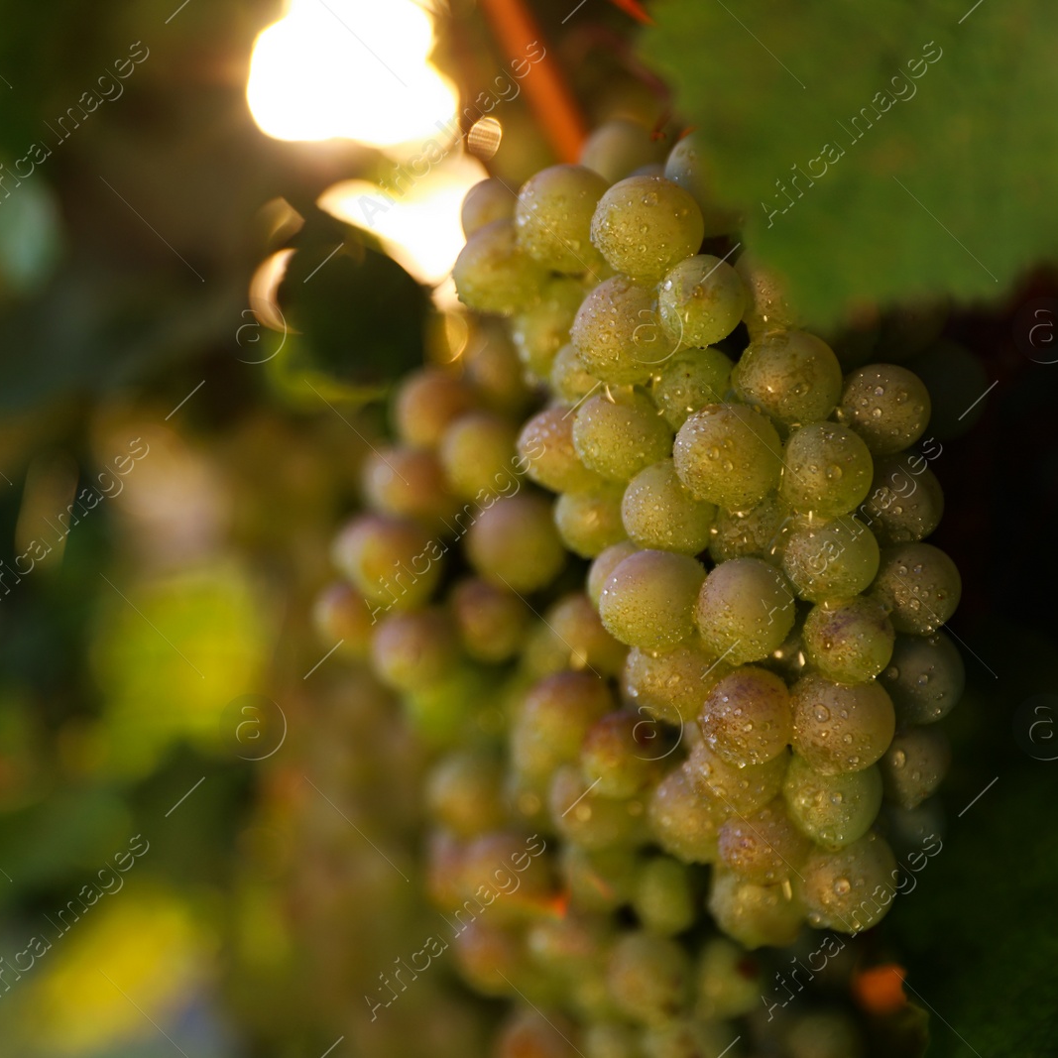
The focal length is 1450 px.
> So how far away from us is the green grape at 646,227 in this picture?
The estimated depth of the green grape at 646,227 from the camera is 18.3 centimeters.
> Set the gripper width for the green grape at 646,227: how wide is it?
The width of the green grape at 646,227 is 1.5 centimeters.
